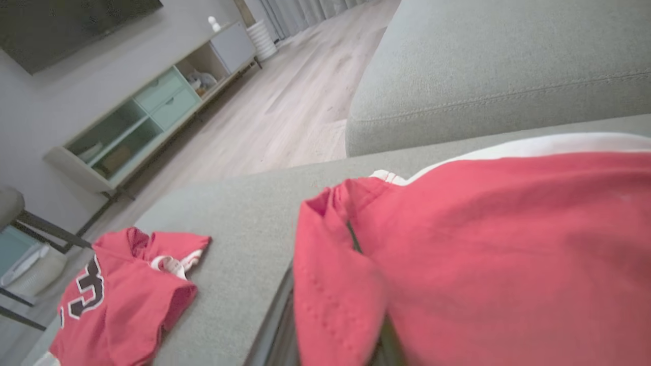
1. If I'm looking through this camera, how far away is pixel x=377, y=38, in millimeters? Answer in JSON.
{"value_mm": 1710}
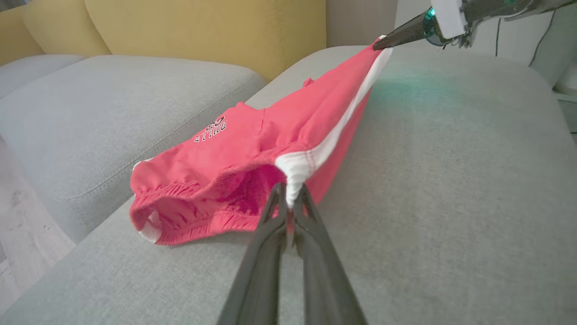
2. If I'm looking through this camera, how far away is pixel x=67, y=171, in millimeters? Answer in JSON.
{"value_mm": 377}
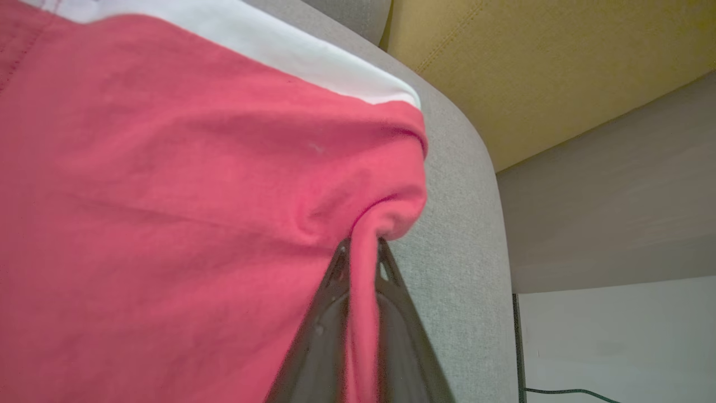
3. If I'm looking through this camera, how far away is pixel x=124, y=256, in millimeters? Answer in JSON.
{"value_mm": 107}
